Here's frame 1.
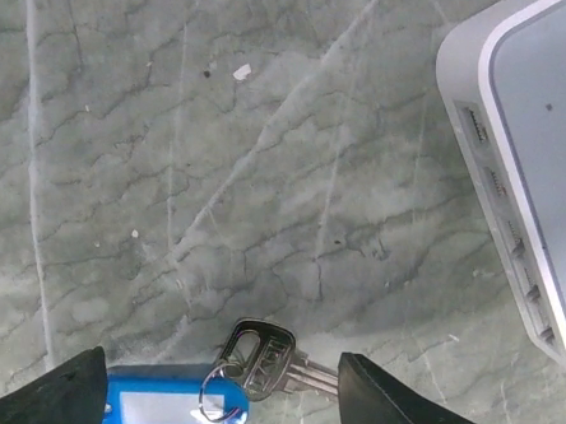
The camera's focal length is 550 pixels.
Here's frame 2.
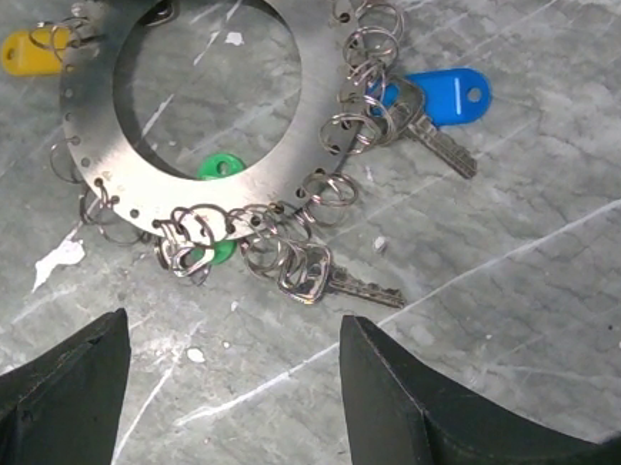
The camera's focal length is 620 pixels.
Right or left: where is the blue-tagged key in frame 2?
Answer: right
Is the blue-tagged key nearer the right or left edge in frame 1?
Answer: left
